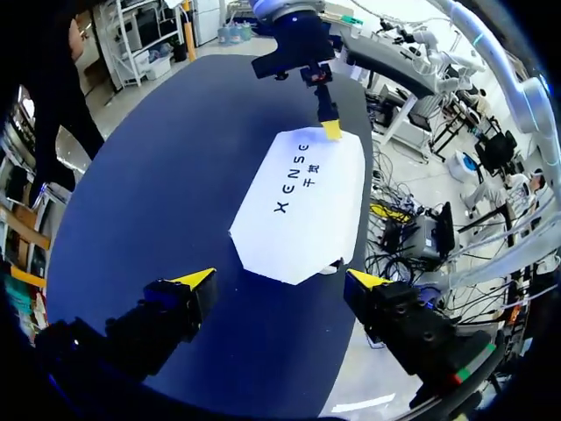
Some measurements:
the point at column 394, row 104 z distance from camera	155 cm
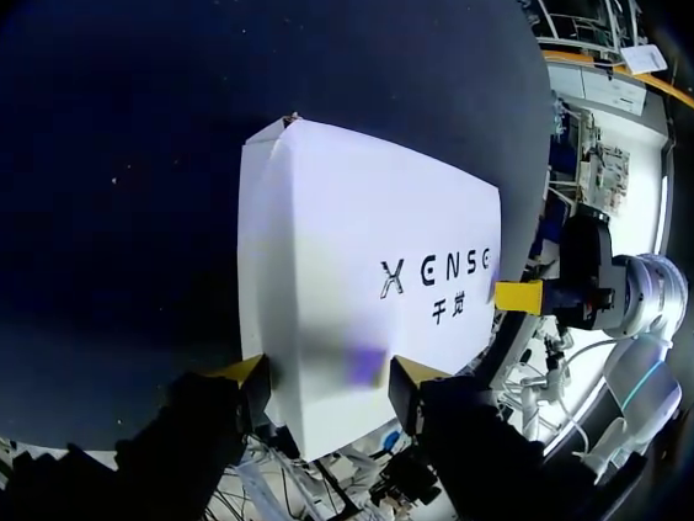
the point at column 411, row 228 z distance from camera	12 cm
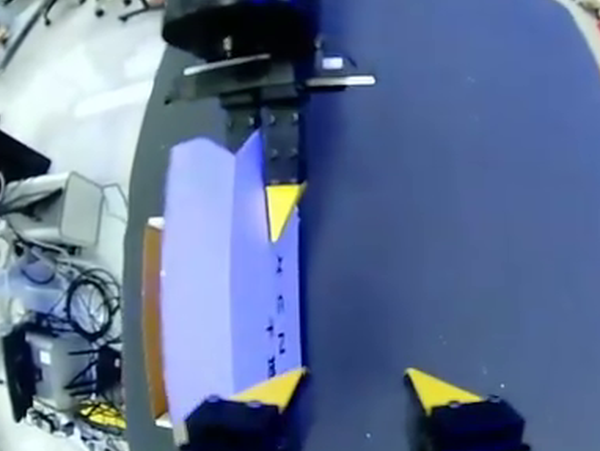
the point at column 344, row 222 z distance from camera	32 cm
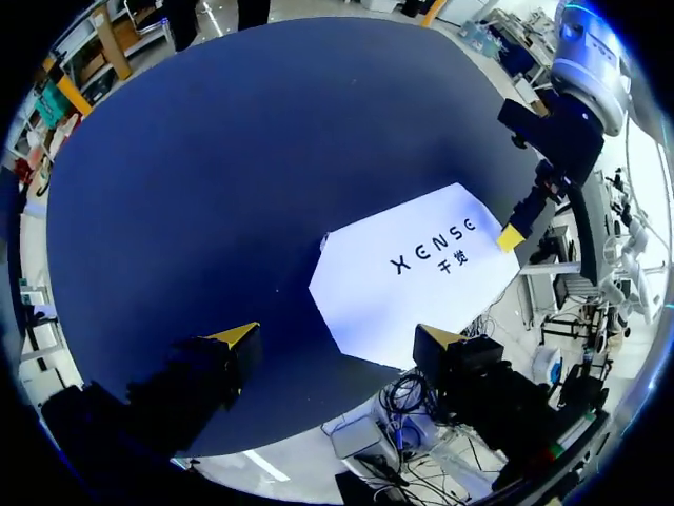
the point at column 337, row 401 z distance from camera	23 cm
